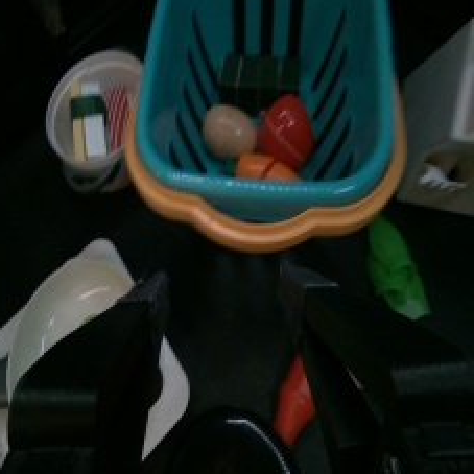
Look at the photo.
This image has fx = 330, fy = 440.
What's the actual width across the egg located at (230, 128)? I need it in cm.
5.1 cm

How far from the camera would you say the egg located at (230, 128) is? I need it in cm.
31.5 cm

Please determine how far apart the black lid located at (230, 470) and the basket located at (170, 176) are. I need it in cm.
16.6 cm

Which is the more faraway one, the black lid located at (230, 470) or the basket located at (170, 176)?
the black lid

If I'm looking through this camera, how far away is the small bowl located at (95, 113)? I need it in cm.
33.6 cm

